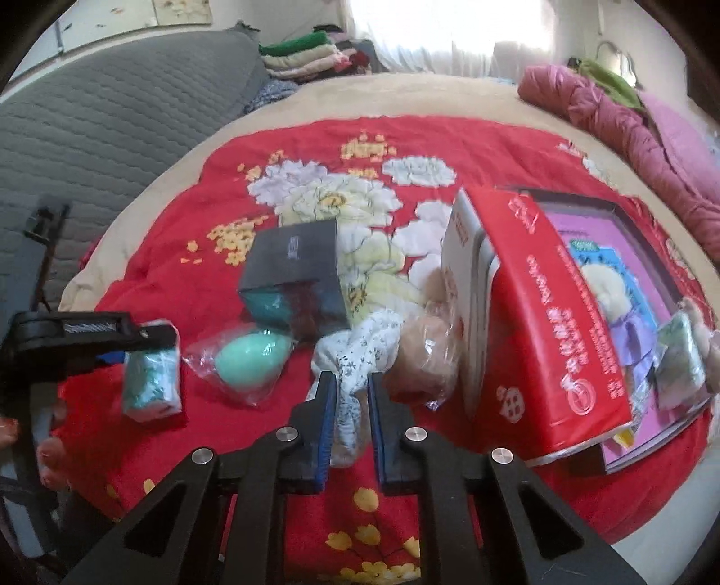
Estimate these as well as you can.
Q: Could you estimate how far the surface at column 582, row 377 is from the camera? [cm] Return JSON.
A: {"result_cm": 9.0}
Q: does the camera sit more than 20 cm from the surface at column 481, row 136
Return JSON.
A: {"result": true}
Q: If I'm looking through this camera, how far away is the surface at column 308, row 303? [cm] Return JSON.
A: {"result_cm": 19.3}
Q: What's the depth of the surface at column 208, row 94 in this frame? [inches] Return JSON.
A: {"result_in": 29.8}
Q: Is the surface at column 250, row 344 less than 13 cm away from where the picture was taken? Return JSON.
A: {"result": false}
